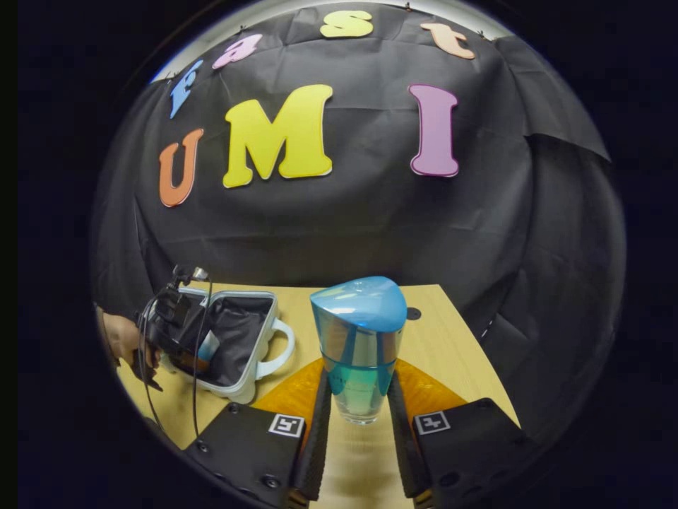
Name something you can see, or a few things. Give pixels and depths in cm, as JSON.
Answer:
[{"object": "table", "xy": [448, 353], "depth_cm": 40.9}]

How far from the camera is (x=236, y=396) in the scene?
0.940 feet

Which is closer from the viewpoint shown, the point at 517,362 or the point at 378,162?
the point at 378,162

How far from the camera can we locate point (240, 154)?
1.923ft

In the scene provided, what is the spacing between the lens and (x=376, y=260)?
0.687 metres

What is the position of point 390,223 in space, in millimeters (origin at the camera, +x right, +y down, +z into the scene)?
(146, -101, 623)

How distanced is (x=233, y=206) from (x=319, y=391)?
698 mm

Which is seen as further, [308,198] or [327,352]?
[308,198]

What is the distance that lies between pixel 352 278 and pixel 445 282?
0.335 meters

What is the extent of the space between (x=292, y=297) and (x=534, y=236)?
36.65 inches

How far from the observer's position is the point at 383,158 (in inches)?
20.93

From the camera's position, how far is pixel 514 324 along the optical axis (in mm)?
706

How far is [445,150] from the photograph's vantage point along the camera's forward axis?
50.9cm

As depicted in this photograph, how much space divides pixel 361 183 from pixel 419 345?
48.3 cm

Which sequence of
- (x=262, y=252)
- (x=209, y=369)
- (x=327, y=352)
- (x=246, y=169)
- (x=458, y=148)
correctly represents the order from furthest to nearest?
(x=262, y=252), (x=246, y=169), (x=458, y=148), (x=209, y=369), (x=327, y=352)

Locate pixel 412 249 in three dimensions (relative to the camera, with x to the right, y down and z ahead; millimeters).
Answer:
(227, -19, 667)

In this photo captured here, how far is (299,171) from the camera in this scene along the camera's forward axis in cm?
57.8

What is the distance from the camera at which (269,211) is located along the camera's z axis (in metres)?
0.634
